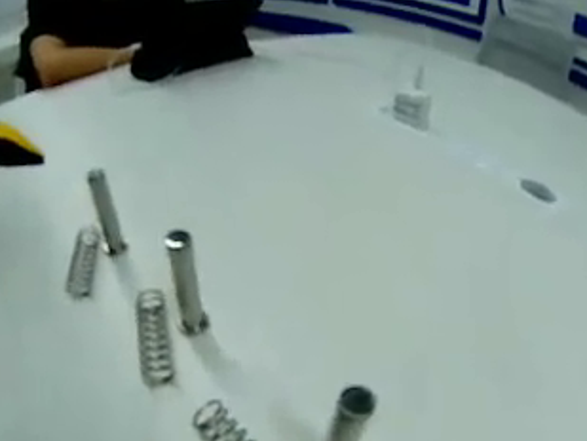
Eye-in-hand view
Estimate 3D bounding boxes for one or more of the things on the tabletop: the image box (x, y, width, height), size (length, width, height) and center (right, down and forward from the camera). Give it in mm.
- metal cylinder: [165, 230, 44, 105], [13, 8, 57], [-49, 32, 179] mm

